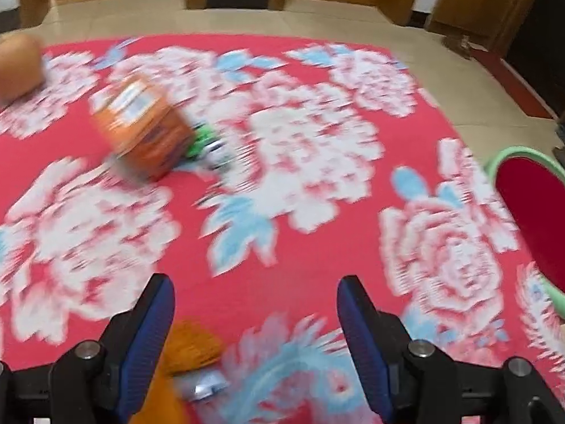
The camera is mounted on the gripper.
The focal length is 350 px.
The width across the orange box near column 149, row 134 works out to 43 millimetres.
